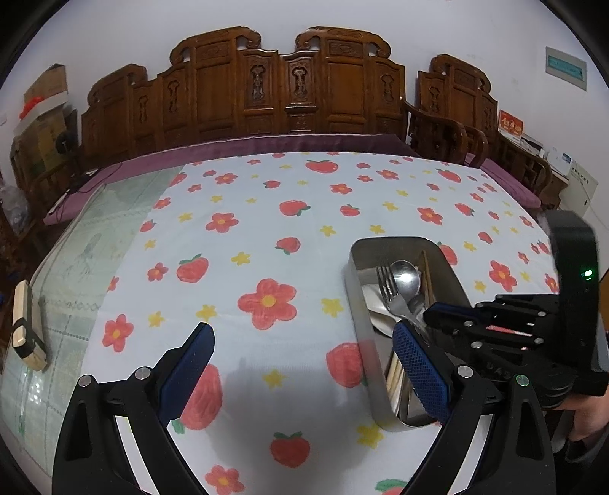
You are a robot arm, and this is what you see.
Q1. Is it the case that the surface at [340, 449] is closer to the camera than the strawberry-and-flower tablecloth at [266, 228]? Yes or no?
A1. Yes

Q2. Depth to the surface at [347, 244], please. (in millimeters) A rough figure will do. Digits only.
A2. 339

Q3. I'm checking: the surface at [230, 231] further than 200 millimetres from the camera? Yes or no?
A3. Yes

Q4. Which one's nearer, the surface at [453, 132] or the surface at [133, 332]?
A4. surface at [133, 332]

